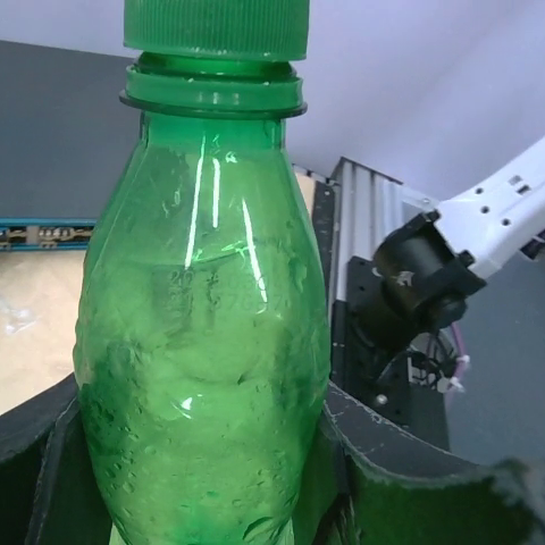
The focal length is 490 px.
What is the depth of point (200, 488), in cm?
8.9
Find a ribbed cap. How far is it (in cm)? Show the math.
Position in the image: (209, 28)
Edge pixels: (125, 30), (307, 30)
Size in the image = 307 - 125 = 182 px
Real size ~ 2.8 cm
Depth = focal length * real size / size in the image = 490 * 2.8 / 182 = 7.5 cm
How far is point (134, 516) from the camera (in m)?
0.10
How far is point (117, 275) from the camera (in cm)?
8.3
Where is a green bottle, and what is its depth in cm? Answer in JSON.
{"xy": [202, 345], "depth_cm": 8.1}
